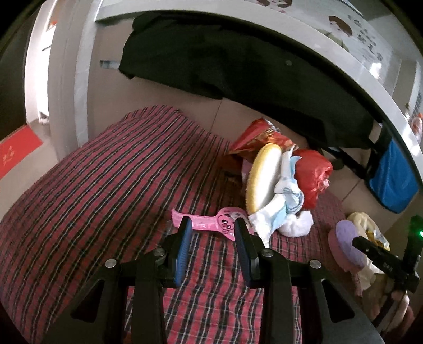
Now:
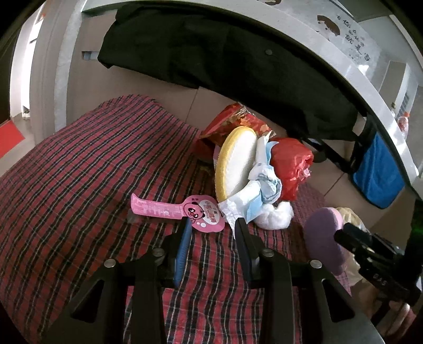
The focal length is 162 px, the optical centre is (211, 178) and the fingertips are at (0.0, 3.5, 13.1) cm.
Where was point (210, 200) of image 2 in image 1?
[241, 212]
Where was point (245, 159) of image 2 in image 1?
[271, 174]
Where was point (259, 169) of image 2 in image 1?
[284, 183]
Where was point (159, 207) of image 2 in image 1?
[196, 220]
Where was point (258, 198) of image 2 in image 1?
[283, 210]
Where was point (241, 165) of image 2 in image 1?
[268, 181]
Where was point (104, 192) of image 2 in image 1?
[141, 206]
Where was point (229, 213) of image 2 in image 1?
[258, 224]
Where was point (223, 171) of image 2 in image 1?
[254, 188]
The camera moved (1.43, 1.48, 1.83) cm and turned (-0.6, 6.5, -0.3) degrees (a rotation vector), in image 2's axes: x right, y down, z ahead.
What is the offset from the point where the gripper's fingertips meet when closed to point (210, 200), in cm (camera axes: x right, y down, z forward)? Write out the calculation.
In image 1: (241, 212)
Lens distortion: small
Without the rotation = (241, 212) rotated by (0.6, -6.5, 0.3) degrees = (222, 210)
Disparity in x = 222 - 210 = 12 px
Pixels from centre = 222 - 211 = 11 px
Depth = (focal length * move right - pixels from centre * move ahead) / disparity = (162 * 1.43 - 11 * 1.83) / 12 = (231.66 - 20.13) / 12 = 211.53 / 12 = 17.6 cm
Right of the camera = (x - centre x) * depth / focal length = (210 - 211) * 17.6 / 162 = -0.1 cm
Down from the camera = (y - centre y) * depth / focal length = (200 - 178) * 17.6 / 162 = 2.4 cm
From the fingertips = (right, down, depth) - fingertips = (-0.1, 2.4, 17.6) - (0.0, 3.5, 13.1) = (-0.1, -1.1, 4.5) cm
Between the fingers? no
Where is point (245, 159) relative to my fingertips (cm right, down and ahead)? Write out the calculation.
In image 1: (271, 174)
Lens distortion: small
Without the rotation = (271, 174) rotated by (0.6, -6.5, 0.3) degrees = (251, 173)
Disparity in y = 173 - 159 = 14 px
Pixels from centre = 173 - 178 = -5 px
Depth = (focal length * move down - pixels from centre * move ahead) / disparity = (162 * 1.48 - (-5) * 1.83) / 14 = (239.76 - (-9.15)) / 14 = 248.91 / 14 = 17.8 cm
Right of the camera = (x - centre x) * depth / focal length = (245 - 211) * 17.8 / 162 = 3.7 cm
Down from the camera = (y - centre y) * depth / focal length = (159 - 178) * 17.8 / 162 = -2.1 cm
From the fingertips = (right, down, depth) - fingertips = (3.7, -2.1, 17.8) - (0.0, 3.5, 13.1) = (3.7, -5.6, 4.7) cm
Between the fingers? no
